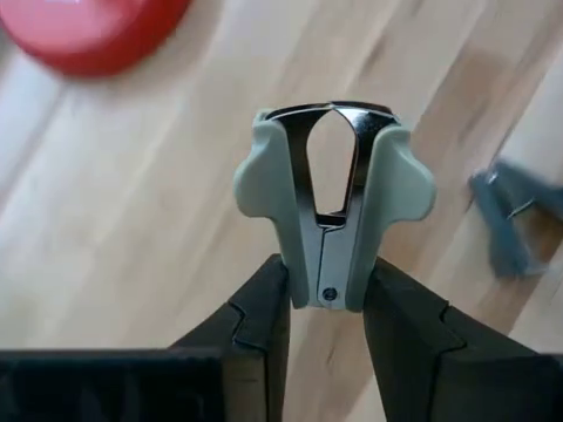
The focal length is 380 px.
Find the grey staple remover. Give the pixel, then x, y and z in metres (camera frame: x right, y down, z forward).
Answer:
[330,194], at (0.027, -0.009, 0.212)

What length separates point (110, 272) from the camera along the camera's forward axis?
9.54 inches

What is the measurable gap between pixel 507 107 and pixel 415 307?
167 millimetres

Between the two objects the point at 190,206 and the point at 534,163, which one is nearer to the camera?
the point at 534,163

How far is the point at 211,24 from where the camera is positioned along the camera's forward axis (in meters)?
0.247

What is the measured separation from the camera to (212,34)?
246 millimetres

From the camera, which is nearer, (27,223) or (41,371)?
(41,371)

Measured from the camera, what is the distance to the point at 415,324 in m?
0.067

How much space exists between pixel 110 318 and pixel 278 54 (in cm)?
19.3

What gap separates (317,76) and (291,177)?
0.160 meters

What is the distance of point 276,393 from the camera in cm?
7.8

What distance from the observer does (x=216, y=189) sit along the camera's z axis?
0.231m

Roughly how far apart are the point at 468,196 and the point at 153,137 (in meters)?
0.192

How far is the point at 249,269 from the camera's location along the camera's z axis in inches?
8.60

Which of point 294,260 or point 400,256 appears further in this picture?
point 400,256

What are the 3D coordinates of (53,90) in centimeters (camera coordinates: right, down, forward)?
(-16.4, -8.6, 27.5)

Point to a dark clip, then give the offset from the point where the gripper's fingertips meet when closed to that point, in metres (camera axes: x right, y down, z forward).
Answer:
(508, 230), offset (0.088, -0.012, 0.056)

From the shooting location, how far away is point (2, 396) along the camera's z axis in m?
0.036

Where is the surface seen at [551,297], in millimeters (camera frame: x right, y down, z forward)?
(129, 41, 176)
